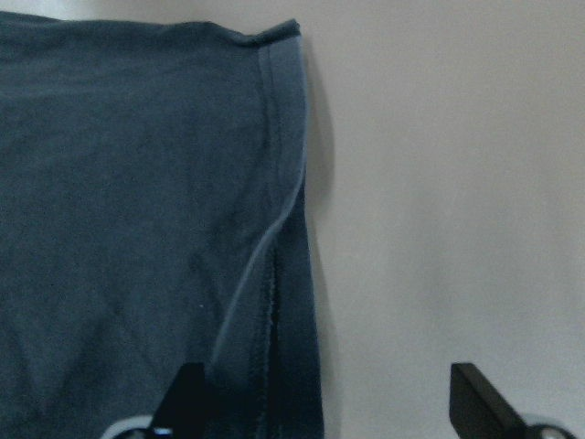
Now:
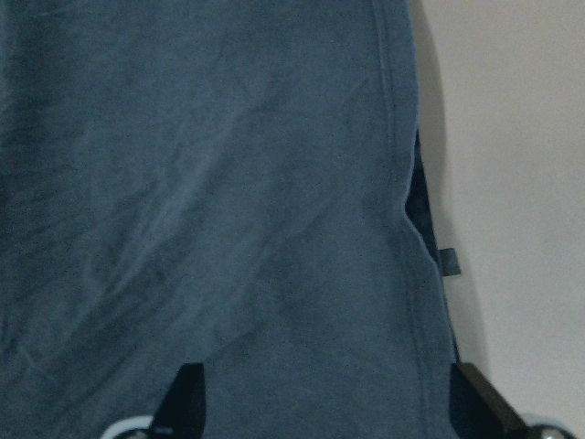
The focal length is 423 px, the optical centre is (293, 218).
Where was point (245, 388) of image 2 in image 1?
out of view
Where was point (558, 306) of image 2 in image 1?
out of view
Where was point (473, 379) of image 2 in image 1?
on the gripper
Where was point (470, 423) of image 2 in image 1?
on the gripper
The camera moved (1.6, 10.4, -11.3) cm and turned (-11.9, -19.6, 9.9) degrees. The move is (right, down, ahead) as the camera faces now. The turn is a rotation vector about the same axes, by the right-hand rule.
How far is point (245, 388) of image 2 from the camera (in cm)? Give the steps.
In image 1: out of view, so can't triangulate
Depth by eye ≈ 26.7 cm
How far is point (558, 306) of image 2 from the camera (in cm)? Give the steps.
In image 1: out of view, so can't triangulate
Depth by eye ≈ 24.8 cm
